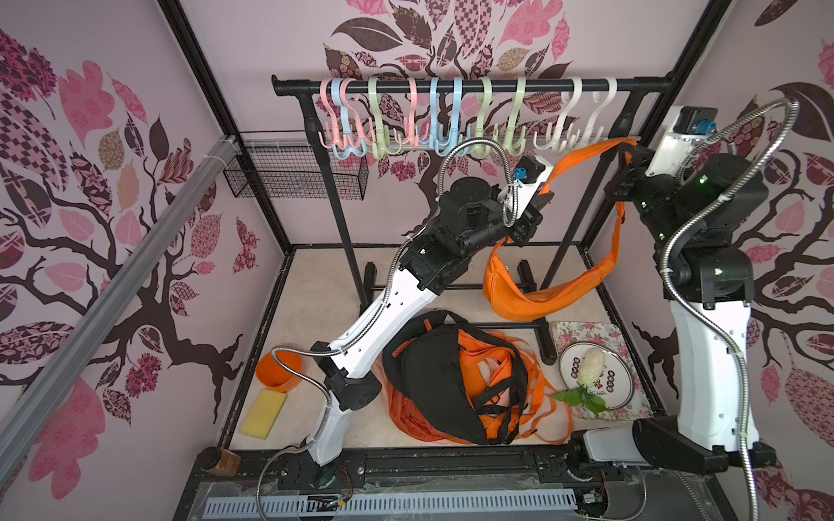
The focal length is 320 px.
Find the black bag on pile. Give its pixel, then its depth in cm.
(465, 380), 86.5 cm
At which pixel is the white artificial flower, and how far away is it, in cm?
(591, 367), 86.6 cm
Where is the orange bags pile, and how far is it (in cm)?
(441, 381), 77.4 cm
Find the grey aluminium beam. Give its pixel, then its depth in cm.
(83, 333), 49.6 cm
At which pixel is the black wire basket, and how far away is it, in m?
(283, 174), 1.235 m
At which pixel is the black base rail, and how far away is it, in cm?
(529, 466), 75.9 cm
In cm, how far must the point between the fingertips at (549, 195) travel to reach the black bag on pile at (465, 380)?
53.7
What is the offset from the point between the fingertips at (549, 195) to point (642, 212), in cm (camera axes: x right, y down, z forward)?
9.4, 5.1, -10.7
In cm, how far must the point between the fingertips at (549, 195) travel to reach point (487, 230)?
16.0
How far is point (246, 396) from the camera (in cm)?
86.6
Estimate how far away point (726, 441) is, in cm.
37.1
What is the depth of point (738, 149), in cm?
67.2
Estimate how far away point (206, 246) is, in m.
0.82
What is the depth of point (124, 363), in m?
0.59
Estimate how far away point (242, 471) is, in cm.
75.7
